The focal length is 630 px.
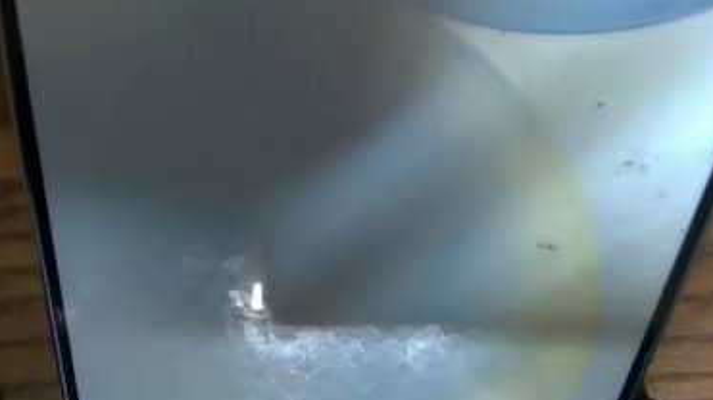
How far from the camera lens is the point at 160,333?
0.241ft

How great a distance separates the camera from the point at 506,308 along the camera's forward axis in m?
0.076

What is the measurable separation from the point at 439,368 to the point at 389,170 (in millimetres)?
28

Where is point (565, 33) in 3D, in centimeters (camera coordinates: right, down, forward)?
(1.9, -1.6, 6.1)

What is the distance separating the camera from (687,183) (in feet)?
0.231

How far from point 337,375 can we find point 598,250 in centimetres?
3.4

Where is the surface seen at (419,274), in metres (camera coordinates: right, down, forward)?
(0.007, 0.008, 0.073)

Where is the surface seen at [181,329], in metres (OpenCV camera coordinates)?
(-0.021, 0.016, 0.074)

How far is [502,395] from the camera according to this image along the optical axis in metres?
0.083

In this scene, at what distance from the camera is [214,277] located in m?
0.071

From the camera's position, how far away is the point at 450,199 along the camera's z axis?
69 mm

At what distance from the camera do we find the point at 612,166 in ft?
0.225

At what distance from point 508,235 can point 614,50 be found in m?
0.021

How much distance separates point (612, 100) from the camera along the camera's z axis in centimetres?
6.5

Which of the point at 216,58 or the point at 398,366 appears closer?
the point at 216,58

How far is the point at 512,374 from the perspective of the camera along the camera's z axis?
0.081 m

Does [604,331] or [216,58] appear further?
[604,331]

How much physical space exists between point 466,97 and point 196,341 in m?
0.042

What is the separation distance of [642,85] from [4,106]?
0.067m
